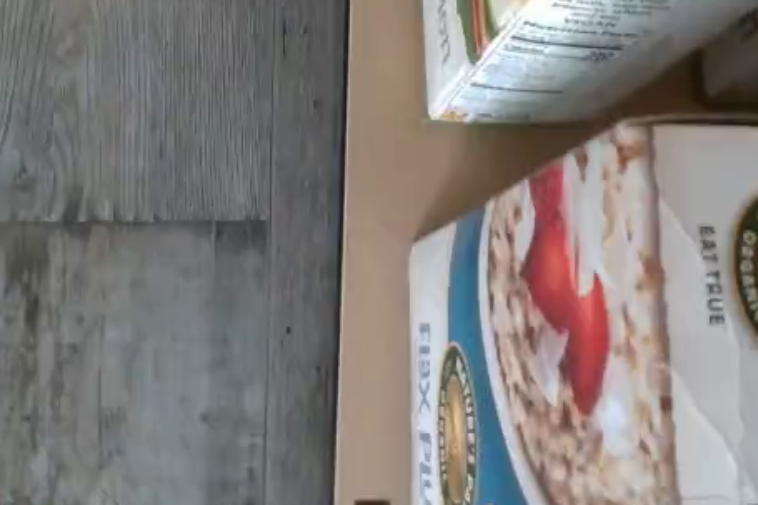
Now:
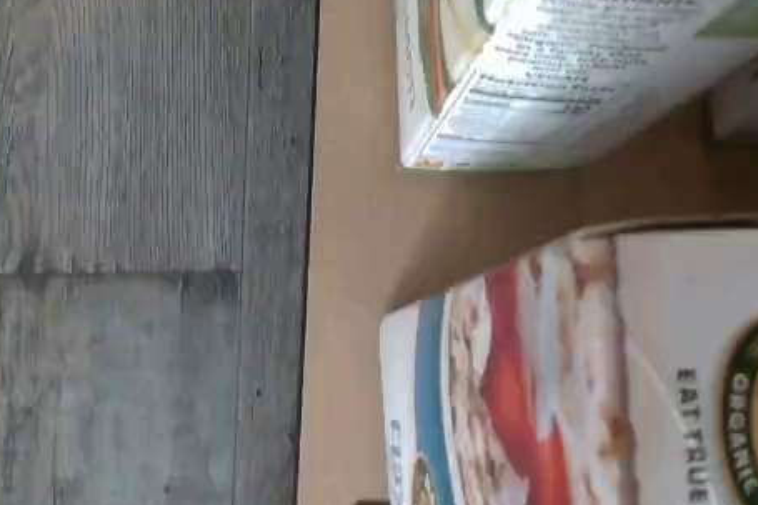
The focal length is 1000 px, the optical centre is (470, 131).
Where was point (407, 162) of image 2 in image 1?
[434, 114]
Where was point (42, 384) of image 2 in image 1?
[87, 323]
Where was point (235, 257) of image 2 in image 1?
[264, 209]
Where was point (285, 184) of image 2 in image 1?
[309, 142]
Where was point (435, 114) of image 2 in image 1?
[473, 62]
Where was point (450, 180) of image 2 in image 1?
[468, 134]
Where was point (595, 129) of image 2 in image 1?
[610, 78]
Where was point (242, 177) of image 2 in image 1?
[269, 136]
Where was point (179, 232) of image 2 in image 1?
[211, 186]
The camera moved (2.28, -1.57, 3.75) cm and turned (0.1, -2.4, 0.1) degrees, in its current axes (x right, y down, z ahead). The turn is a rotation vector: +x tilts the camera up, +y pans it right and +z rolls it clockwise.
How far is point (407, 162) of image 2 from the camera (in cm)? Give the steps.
In image 1: (434, 114)
Lens distortion: small
With the camera's turn undone = (434, 114) rotated by (-0.1, 2.4, -0.1) degrees = (476, 116)
Parallax in x = 476 - 407 = 69 px
Pixels from centre = 476 - 470 = 6 px
Depth = (focal length * move right - pixels from centre * move ahead) / parallax = (1000 * 2.28 - 6 * 3.75) / 69 = (2280 - 22.5) / 69 = 2257.5 / 69 = 32.7 cm
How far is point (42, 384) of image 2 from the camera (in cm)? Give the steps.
In image 1: (87, 323)
Lens distortion: small
With the camera's turn undone = (87, 323) rotated by (-0.1, 2.4, -0.1) degrees = (135, 323)
Parallax in x = 135 - 42 = 93 px
Pixels from centre = 135 - 470 = -335 px
Depth = (focal length * move right - pixels from centre * move ahead) / parallax = (1000 * 2.28 - (-335) * 3.75) / 93 = (2280 - (-1256.25)) / 93 = 3536.25 / 93 = 38.0 cm
